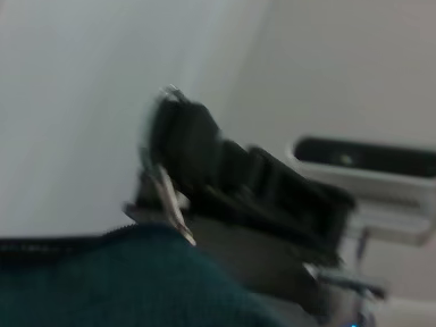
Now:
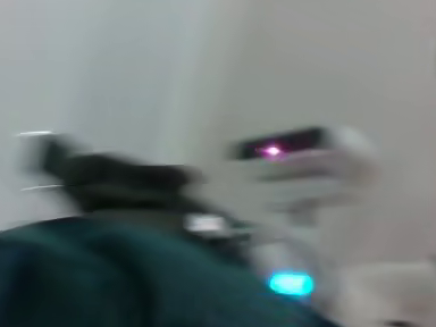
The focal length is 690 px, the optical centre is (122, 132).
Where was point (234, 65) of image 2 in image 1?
[212, 95]
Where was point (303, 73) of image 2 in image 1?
[280, 110]
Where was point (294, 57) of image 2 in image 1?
[273, 93]
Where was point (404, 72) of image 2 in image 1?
[382, 119]
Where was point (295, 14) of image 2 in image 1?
[278, 49]
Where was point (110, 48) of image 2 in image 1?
[93, 69]
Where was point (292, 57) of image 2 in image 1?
[270, 93]
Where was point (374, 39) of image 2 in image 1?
[354, 83]
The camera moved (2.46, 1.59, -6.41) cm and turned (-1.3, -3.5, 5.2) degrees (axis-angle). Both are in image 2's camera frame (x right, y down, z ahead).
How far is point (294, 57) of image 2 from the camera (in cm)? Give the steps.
In image 1: (273, 93)
Lens distortion: small
Corrected for the turn = (273, 93) rotated by (1.3, 3.5, -5.2) degrees = (313, 61)
Parallax in x = 313 − 294 = 19 px
Pixels from centre = 313 − 122 = 191 px
Depth = (focal length × move right − pixels from centre × move ahead) ÷ parallax = (690 × 2.46 − 191 × (-6.41)) ÷ 19 = (1697.4 − (-1224.31)) ÷ 19 = 2921.71 ÷ 19 = 153.8 cm
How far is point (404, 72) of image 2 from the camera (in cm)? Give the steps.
In image 1: (382, 119)
Lens distortion: small
Corrected for the turn = (382, 119) rotated by (1.3, 3.5, -5.2) degrees = (429, 77)
Parallax in x = 429 − 404 = 25 px
Pixels from centre = 429 − 122 = 307 px
Depth = (focal length × move right − pixels from centre × move ahead) ÷ parallax = (690 × 2.46 − 307 × (-6.41)) ÷ 25 = (1697.4 − (-1967.87)) ÷ 25 = 3665.27 ÷ 25 = 146.6 cm
